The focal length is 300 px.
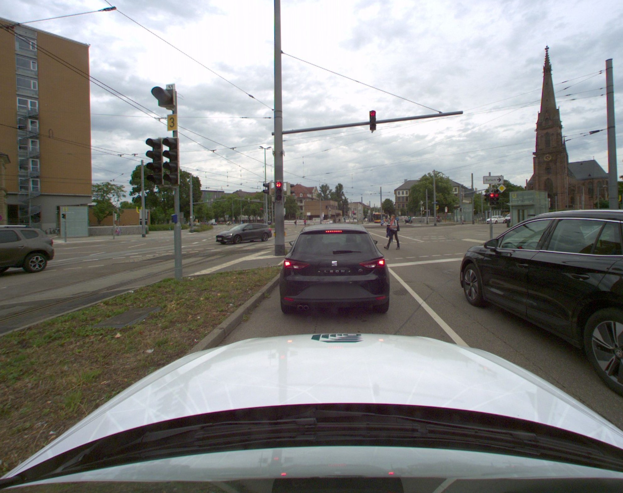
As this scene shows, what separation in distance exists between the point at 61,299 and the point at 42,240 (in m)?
6.70

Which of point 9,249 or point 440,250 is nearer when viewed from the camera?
point 9,249

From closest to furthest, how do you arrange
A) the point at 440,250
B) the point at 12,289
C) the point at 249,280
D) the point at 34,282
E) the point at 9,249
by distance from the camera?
the point at 249,280, the point at 12,289, the point at 34,282, the point at 9,249, the point at 440,250

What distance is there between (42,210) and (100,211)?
8.77 m

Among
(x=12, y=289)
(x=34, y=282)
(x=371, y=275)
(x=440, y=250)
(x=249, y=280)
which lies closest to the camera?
(x=371, y=275)

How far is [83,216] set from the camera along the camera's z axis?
43723 millimetres

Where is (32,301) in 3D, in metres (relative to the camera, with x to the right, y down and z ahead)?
(-5.76, 1.08, 6.89)

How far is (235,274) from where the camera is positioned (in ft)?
28.0

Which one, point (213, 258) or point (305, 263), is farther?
point (213, 258)

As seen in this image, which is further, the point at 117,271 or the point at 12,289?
the point at 117,271

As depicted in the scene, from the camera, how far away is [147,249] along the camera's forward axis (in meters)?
20.4

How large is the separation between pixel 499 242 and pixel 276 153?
10.3m

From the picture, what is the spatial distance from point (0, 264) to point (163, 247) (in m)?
10.9

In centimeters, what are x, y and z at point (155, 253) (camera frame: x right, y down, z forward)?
(-835, 34, 1718)

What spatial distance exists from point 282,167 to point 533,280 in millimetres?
11053

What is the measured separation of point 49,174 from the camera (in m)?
60.6

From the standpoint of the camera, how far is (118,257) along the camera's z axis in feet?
51.2

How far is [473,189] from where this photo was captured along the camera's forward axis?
4925 cm

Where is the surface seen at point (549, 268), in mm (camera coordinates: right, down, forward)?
(2680, 239, 3266)

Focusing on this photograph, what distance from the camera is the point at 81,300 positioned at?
6.72 meters

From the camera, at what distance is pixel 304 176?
28.0m

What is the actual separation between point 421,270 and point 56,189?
245 ft

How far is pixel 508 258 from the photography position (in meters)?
4.05
